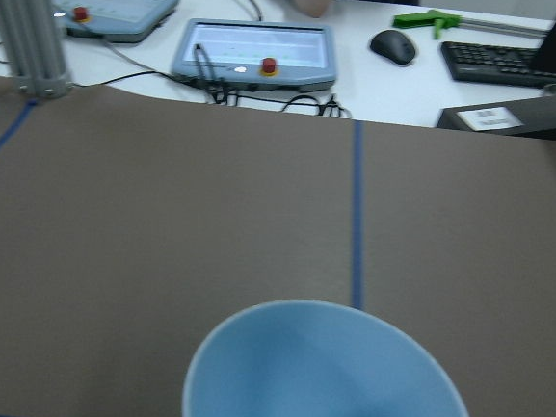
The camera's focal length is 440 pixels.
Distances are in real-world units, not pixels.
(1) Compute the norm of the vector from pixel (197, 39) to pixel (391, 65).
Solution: 15.2 in.
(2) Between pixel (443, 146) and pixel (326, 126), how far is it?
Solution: 5.6 in.
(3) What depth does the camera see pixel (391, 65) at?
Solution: 35.2 in.
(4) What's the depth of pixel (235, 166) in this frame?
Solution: 19.3 in.
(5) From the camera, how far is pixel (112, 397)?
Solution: 12.1 in.
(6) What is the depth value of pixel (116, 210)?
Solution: 16.9 in.
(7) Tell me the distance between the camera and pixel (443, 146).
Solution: 21.3 in.
